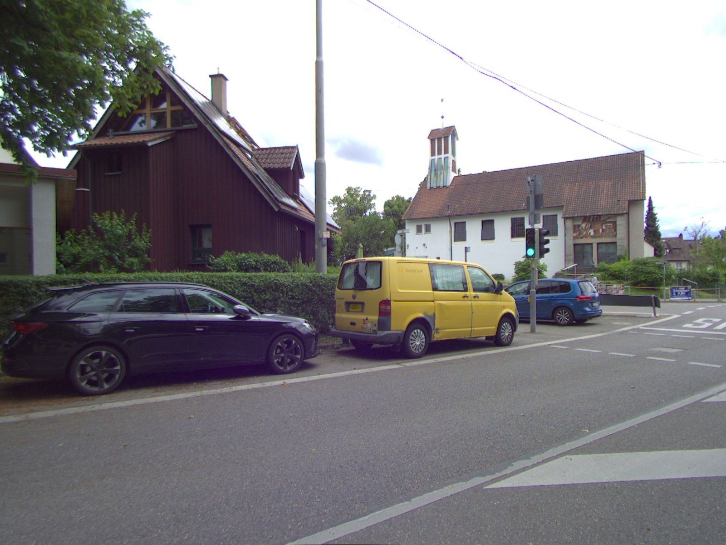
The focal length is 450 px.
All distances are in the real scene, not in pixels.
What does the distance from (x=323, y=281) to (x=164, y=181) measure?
8.80m

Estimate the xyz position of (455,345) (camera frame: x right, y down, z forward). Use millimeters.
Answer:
(2100, 1596, 10262)

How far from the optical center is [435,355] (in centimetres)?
871

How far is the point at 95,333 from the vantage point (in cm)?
574

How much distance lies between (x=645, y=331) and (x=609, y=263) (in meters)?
28.4

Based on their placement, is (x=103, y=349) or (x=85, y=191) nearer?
(x=103, y=349)

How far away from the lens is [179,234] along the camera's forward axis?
16131 millimetres

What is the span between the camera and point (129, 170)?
14.9 metres

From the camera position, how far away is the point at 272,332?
7.16 meters

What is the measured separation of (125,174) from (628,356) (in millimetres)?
15291

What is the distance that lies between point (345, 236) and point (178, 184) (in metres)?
8.02

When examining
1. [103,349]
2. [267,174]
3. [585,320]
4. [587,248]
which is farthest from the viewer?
[587,248]

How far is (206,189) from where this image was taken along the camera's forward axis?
52.1 feet

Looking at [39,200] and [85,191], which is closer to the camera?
[39,200]

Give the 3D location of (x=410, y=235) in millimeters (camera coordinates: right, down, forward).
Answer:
(5887, -4502, 56260)

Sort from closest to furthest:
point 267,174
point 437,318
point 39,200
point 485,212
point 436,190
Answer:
1. point 437,318
2. point 39,200
3. point 267,174
4. point 485,212
5. point 436,190

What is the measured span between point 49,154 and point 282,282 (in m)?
5.10

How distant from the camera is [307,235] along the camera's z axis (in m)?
19.6

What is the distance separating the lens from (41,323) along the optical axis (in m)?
5.47

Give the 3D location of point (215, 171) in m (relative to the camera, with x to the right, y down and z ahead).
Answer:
(-5.28, -3.45, 15.86)

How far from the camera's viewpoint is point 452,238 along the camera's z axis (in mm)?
53513

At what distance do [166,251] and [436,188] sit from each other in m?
46.4

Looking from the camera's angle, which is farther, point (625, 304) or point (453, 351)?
point (625, 304)
